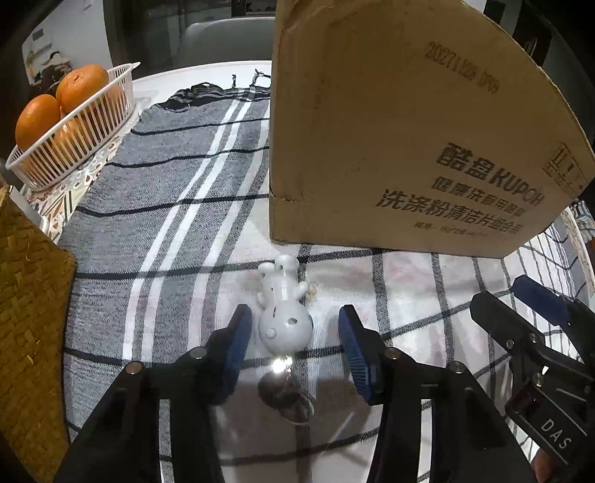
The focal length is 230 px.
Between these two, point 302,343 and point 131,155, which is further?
point 131,155

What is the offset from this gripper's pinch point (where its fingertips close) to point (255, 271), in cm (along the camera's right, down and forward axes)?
(-2.3, -2.4, 0.5)

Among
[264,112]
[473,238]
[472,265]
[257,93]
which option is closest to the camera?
[473,238]

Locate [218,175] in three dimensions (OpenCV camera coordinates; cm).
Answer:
(-6.2, -6.2, 17.0)

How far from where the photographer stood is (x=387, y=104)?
0.058 metres

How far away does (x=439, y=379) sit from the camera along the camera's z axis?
63mm

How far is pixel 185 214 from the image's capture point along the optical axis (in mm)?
151

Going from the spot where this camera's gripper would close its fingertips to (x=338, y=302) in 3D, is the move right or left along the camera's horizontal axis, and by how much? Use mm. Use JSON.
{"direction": "right", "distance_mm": 26}

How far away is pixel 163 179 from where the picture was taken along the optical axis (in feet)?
0.541

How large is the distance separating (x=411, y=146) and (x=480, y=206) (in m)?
0.068

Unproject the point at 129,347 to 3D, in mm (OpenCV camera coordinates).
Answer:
(-101, 58, 104)

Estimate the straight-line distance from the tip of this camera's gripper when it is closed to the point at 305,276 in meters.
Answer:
0.022

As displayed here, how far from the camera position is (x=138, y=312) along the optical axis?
4.52 inches

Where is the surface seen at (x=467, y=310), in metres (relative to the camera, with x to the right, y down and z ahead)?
(0.132, 0.044, 0.135)

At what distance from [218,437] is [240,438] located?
0.039 ft

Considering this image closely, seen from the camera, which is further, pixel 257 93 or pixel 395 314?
pixel 257 93

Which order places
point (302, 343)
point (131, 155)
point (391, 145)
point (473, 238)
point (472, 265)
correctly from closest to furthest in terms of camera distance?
point (391, 145) → point (302, 343) → point (473, 238) → point (472, 265) → point (131, 155)

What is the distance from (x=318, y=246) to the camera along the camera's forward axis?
14.7cm

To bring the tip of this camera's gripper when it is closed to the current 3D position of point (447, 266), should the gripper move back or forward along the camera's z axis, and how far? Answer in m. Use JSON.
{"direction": "forward", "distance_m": 0.020}

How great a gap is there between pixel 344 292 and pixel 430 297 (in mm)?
65

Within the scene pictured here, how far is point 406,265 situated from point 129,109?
0.393 meters

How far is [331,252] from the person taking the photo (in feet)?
0.479

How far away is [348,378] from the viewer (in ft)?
0.363

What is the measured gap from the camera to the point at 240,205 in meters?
0.158

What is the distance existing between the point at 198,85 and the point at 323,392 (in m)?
0.377

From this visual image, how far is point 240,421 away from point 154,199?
0.167 m

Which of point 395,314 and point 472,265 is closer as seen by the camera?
point 395,314
